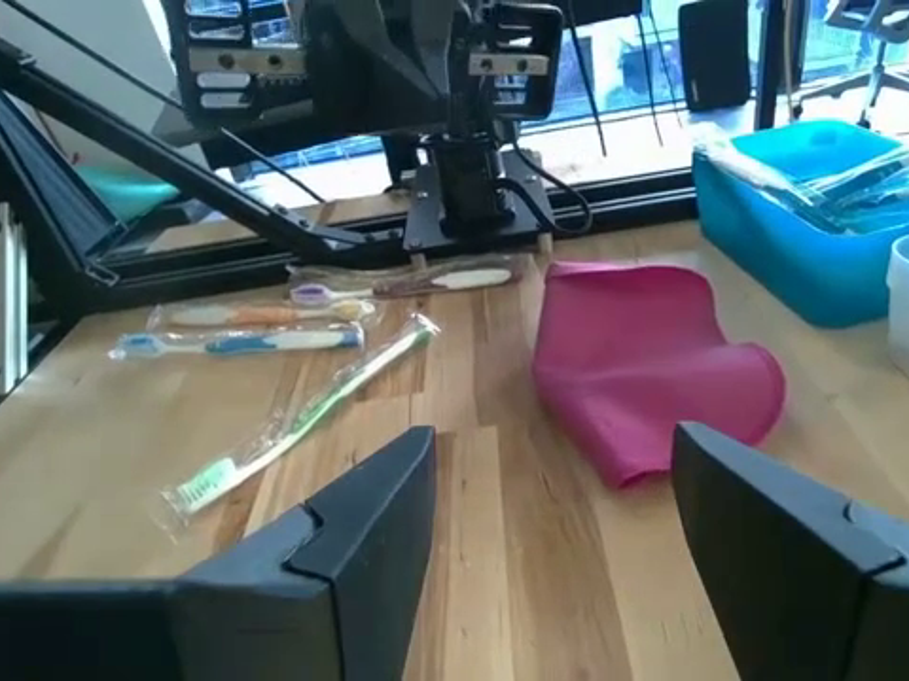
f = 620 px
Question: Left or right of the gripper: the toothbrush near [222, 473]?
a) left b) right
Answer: a

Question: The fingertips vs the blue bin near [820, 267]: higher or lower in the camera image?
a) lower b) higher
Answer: a

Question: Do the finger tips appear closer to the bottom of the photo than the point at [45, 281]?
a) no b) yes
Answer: b

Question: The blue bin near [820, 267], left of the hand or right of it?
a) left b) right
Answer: b

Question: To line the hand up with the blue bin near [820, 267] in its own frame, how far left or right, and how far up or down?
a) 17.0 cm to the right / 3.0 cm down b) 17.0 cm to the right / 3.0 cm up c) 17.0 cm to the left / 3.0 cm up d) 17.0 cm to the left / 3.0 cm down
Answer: a

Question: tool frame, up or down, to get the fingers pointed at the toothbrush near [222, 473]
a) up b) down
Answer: b

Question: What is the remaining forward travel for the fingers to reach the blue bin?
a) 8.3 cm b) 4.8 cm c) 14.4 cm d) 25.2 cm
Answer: d

